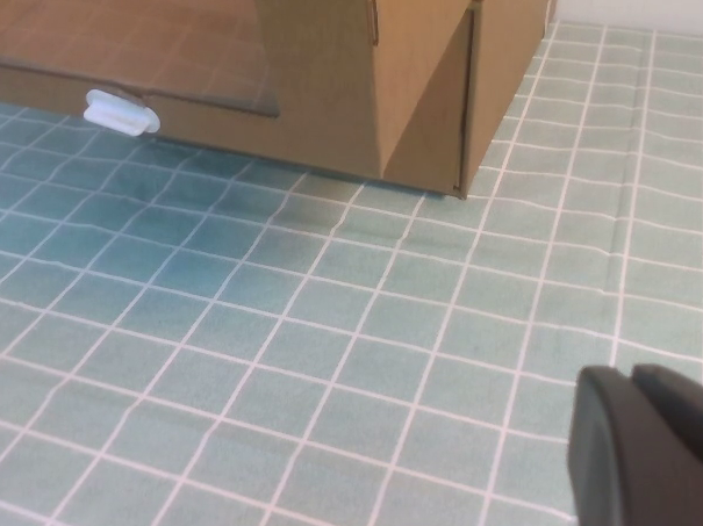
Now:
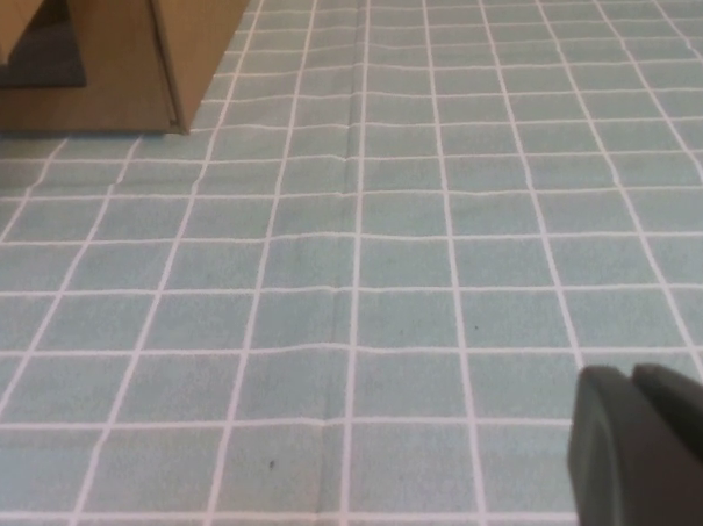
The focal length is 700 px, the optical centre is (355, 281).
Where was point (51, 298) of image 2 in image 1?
[349, 338]
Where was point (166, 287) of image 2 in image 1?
[440, 349]
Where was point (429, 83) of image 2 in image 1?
[702, 185]
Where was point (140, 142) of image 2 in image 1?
[423, 200]
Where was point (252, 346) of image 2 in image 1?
[511, 426]
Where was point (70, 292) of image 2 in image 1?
[363, 335]
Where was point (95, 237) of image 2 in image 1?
[384, 287]
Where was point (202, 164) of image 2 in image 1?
[476, 233]
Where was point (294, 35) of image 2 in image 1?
[571, 107]
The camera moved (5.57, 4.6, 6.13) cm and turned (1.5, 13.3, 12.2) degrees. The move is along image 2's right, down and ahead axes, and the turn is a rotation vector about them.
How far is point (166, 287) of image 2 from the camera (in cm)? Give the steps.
Same point in image 1: (440, 349)
Lens distortion: small
Without the rotation = (440, 349) rotated by (-1.5, -13.3, -12.2) degrees = (292, 365)
Parallax in x = 292 - 166 = 126 px
Pixels from centre = 292 - 355 = -63 px
Depth = (focal length * move right - pixels from centre * move ahead) / parallax = (700 * 5.57 - (-63) * 6.13) / 126 = (3899 - (-386.19)) / 126 = 4285.19 / 126 = 34.0 cm
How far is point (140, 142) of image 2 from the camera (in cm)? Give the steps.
Same point in image 1: (423, 200)
Lens distortion: small
Without the rotation = (423, 200) rotated by (-1.5, -13.3, -12.2) degrees = (244, 223)
Parallax in x = 244 - 140 = 104 px
Pixels from centre = 244 - 355 = -111 px
Depth = (focal length * move right - pixels from centre * move ahead) / parallax = (700 * 5.57 - (-111) * 6.13) / 104 = (3899 - (-680.43)) / 104 = 4579.43 / 104 = 44.0 cm
